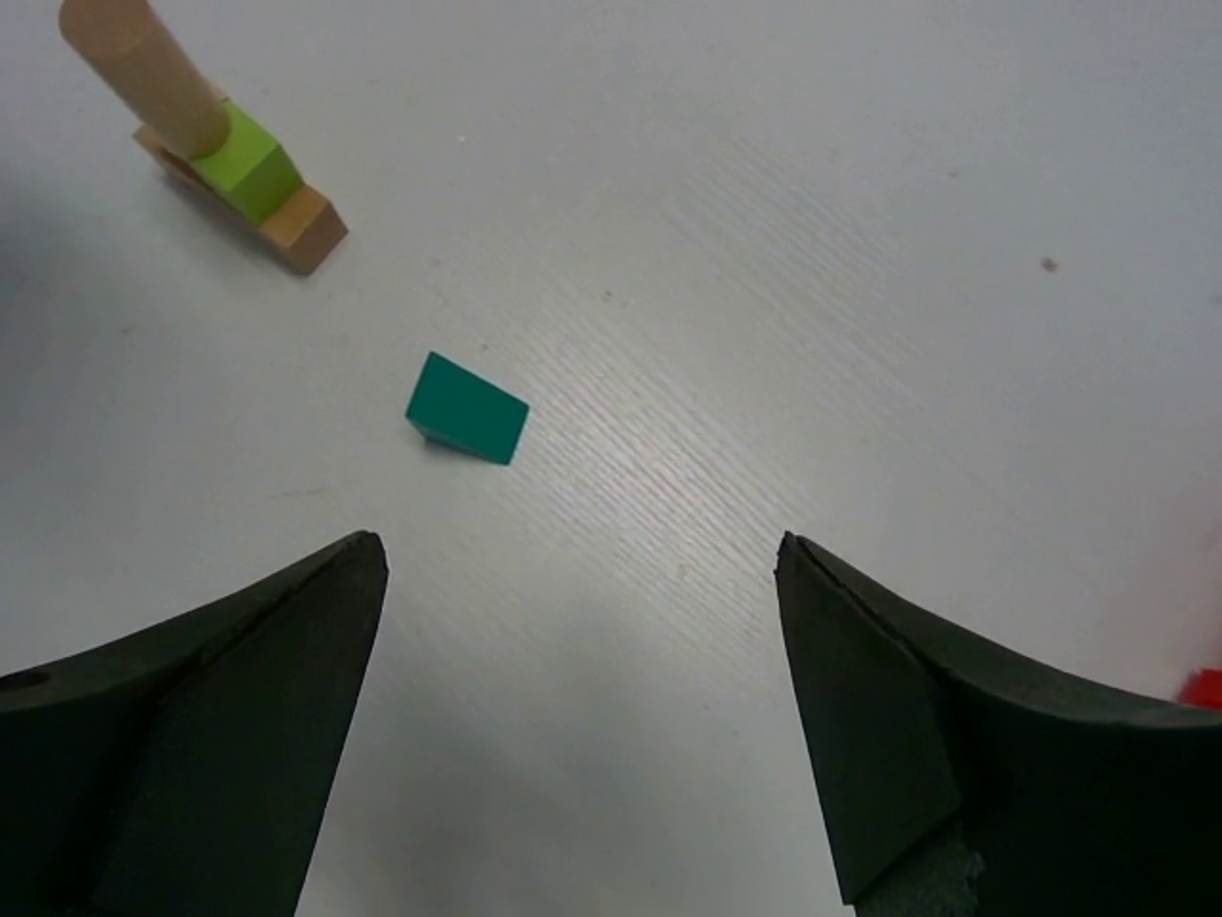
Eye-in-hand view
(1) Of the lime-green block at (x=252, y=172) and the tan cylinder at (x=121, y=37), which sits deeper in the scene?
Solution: the lime-green block
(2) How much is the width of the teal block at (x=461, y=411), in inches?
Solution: 1.0 inches
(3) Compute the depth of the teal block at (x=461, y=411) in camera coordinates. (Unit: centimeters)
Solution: 26.9 centimeters
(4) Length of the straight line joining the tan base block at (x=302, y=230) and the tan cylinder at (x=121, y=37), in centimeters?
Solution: 8.0 centimeters
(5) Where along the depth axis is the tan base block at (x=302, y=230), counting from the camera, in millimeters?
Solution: 274 millimeters
